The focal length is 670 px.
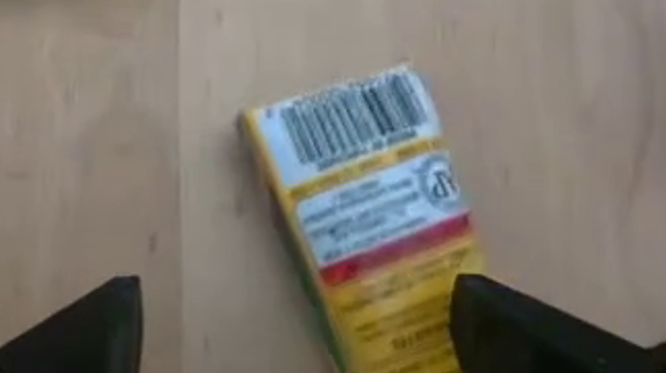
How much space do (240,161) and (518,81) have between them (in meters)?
0.07

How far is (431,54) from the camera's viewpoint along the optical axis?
0.15 m

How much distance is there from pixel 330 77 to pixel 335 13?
1.5 centimetres

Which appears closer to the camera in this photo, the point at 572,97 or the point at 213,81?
the point at 213,81

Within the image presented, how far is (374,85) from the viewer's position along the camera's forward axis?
0.12 m

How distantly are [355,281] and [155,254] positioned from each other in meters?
0.04

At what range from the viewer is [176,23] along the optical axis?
130 millimetres

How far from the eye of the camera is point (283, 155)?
11.4cm

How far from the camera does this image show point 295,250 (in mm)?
117

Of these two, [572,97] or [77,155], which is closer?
[77,155]

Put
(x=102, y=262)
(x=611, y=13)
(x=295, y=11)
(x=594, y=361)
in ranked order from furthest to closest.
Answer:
1. (x=611, y=13)
2. (x=295, y=11)
3. (x=102, y=262)
4. (x=594, y=361)

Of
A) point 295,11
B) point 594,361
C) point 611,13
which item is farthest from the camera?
point 611,13

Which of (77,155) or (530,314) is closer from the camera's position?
(530,314)

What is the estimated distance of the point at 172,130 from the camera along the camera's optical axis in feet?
0.41

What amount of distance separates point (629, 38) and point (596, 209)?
44 millimetres

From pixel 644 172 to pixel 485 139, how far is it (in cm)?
4.0

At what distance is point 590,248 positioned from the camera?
0.15 metres

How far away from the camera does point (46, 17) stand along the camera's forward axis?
0.12 metres

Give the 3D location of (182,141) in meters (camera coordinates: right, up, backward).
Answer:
(-0.029, 0.009, -0.126)

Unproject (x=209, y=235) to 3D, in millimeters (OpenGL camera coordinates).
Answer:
(-23, -9, -123)

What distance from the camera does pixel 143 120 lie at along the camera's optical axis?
12.4 centimetres

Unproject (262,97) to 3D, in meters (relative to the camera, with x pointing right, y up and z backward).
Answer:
(-0.014, 0.018, -0.133)
